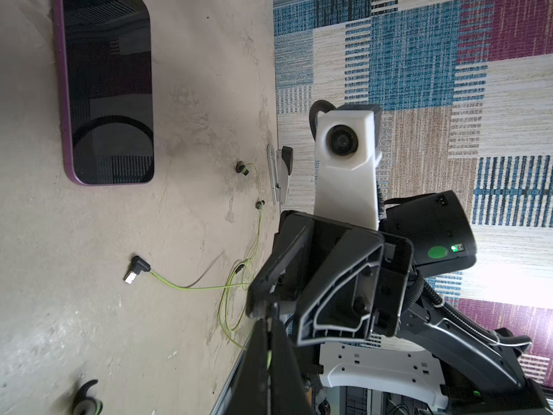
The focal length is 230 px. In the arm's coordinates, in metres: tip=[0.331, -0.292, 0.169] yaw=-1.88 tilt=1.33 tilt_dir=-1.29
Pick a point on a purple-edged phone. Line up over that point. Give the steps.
Purple-edged phone: pixel (102, 29)
Going straight down, the gripper lands at: (33, 300)
Gap right in the picture ≈ 0.020 m
Gap up in the picture ≈ 0.175 m
Picture right, in the arm's axes = (cos(yaw), sin(yaw)) = (cos(-1.88), sin(-1.88)) = (-0.304, -0.953)
Picture up, in the arm's axes = (-sin(yaw), cos(yaw)) = (0.953, -0.304)
Move = gap right × picture right + gap up × picture up = 0.020 × (-0.304, -0.953) + 0.175 × (0.953, -0.304) = (0.161, -0.072) m
New position = tip + move = (0.331, -0.292) + (0.161, -0.072) = (0.492, -0.364) m
Length of the move = √(0.161² + (-0.072)²) = 0.176 m
Lined up to begin with (within 0.02 m)? 0.176 ≥ 0.02, so no
